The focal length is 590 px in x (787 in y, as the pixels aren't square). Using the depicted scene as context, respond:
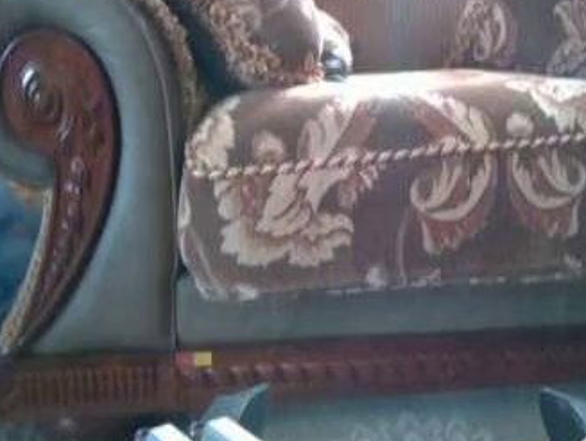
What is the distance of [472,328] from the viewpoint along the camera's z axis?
1.000 metres

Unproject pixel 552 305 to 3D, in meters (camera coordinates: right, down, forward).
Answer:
(0.465, 0.115, 0.991)

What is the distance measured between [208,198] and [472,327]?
48.5cm

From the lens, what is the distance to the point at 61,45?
0.861 metres

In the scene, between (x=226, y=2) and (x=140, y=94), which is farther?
(x=226, y=2)

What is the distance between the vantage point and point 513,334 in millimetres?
1000

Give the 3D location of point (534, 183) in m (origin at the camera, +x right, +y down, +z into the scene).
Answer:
(0.372, -0.043, 0.855)

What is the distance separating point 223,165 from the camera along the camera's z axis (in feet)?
2.787

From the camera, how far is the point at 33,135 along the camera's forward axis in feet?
2.878

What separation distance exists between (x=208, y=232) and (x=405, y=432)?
0.475 metres

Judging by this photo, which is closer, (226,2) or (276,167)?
(276,167)

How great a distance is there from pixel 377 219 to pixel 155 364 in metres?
0.400

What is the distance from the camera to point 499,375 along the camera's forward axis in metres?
0.992

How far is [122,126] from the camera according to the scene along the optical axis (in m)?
0.890

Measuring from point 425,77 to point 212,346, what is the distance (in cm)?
49.2

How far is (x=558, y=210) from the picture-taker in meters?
0.860

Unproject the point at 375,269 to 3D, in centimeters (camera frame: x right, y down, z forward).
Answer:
(12.5, 5.5, 86.5)

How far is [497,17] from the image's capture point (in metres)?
1.399

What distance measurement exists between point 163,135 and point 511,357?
2.112ft

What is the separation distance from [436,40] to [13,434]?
1.198 meters
